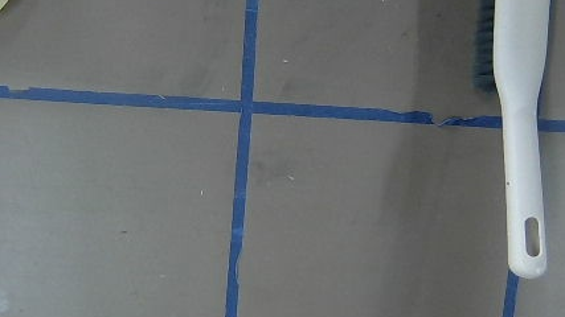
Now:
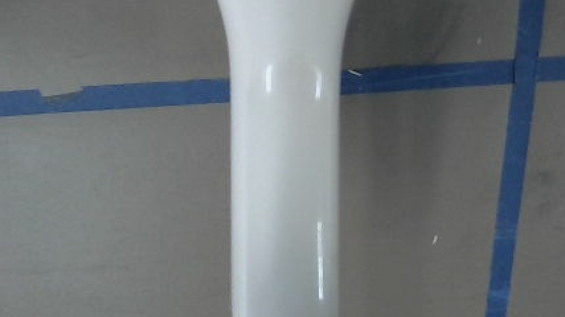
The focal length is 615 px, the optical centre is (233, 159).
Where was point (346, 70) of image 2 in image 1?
[157, 95]
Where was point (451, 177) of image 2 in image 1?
[210, 158]
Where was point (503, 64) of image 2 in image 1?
[235, 101]
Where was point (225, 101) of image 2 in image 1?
[97, 103]
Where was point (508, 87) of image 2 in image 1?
[238, 114]
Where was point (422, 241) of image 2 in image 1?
[195, 193]
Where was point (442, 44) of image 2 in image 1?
[205, 88]
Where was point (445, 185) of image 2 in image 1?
[207, 162]
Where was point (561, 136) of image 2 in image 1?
[266, 143]
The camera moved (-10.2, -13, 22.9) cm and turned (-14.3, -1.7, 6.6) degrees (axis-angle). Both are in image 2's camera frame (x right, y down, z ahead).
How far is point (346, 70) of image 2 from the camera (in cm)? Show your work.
Same point in image 1: (157, 95)
Lens distortion: small
With the camera's turn undone = (157, 95) rotated by (14.3, 1.7, -6.6) degrees = (155, -58)
Shift in x = 155 - 346 = -191 px
Pixels from centre = 155 - 233 = -78 px
Depth = (focal length * move right - pixels from centre * move ahead) / shift = (615 * (-10.2) - (-78) * 22.9) / (-191) = (-6273 - (-1786.2)) / (-191) = -4486.8 / (-191) = 23.5 cm
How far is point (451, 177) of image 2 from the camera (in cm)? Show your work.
Same point in image 1: (210, 158)
Lens distortion: small
With the camera's turn undone = (210, 158) rotated by (14.3, 1.7, -6.6) degrees = (219, 3)
Shift in x = 219 - 451 = -232 px
Pixels from centre = 219 - 233 = -14 px
Depth = (focal length * move right - pixels from centre * move ahead) / shift = (615 * (-10.2) - (-14) * 22.9) / (-232) = (-6273 - (-320.6)) / (-232) = -5952.4 / (-232) = 25.7 cm
